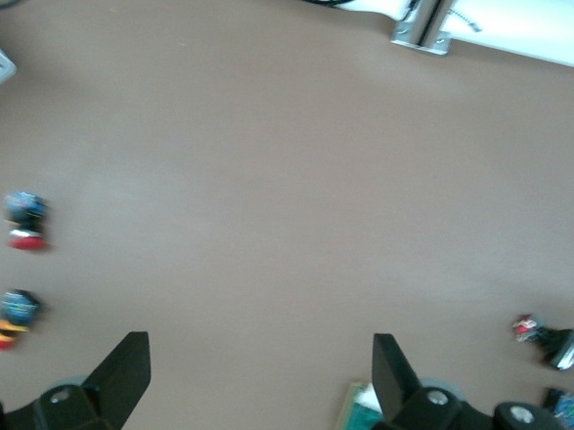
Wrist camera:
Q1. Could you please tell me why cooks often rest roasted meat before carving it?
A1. Resting helps the meat keep more of its juices when it is carved.

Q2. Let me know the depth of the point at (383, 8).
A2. 585 mm

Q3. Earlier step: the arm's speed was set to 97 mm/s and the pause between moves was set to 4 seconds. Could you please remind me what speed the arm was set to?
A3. 97 mm/s

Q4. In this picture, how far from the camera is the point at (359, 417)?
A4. 443 mm

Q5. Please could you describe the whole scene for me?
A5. A plain beige-brown surface fills most of the view, with two black gripper fingers reaching in from the bottom. Small, blurry, colourful objects sit near the left and right edges, and a metal post with a bracket stands near the top right beside a bright white area.

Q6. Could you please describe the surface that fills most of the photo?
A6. It is a plain, smooth beige-brown surface with a slight sheen and no obvious pattern.

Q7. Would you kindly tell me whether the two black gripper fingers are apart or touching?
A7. They are apart.

